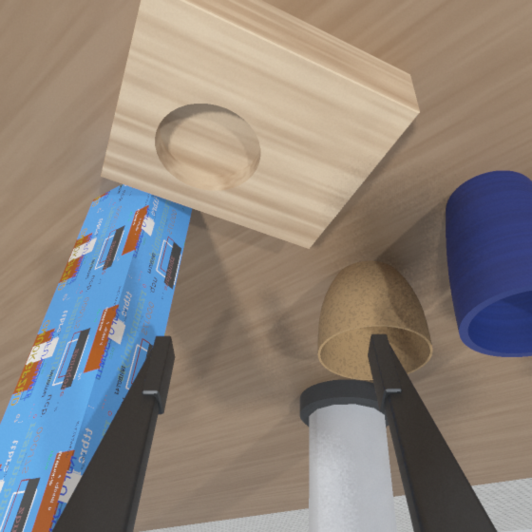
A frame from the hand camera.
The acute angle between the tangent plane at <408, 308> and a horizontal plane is 86°.
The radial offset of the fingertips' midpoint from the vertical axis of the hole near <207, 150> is 3.5 cm.
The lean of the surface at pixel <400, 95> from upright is 0°.
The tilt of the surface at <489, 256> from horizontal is 87°.
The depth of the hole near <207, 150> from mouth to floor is 1.1 cm.
